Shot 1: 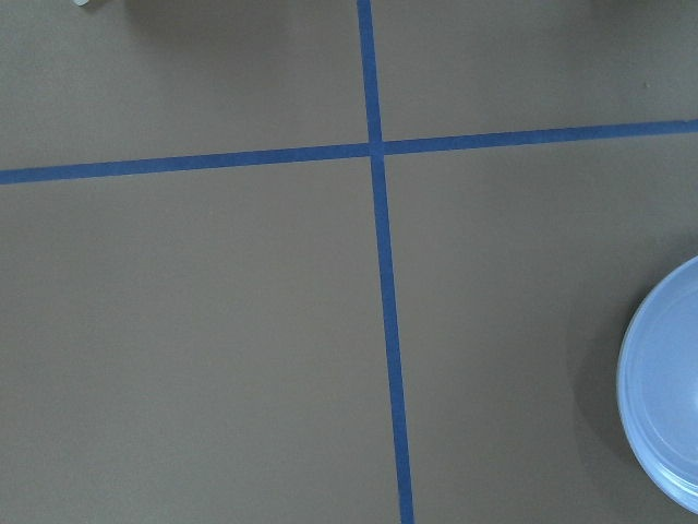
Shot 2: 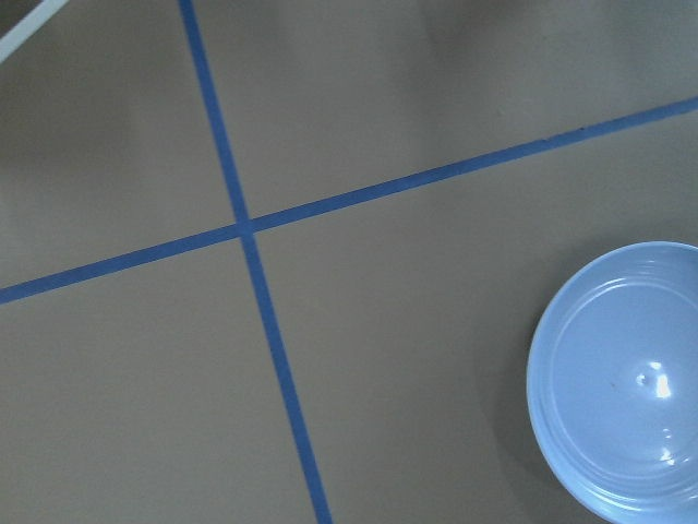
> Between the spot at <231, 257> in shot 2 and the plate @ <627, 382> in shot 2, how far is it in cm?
30.3 centimetres
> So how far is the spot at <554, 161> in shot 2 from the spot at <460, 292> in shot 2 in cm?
12.5 centimetres
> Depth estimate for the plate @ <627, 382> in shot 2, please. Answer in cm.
37.4 centimetres
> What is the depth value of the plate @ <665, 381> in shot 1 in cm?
37.4 centimetres
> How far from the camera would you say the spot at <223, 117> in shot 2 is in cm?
36.6 centimetres
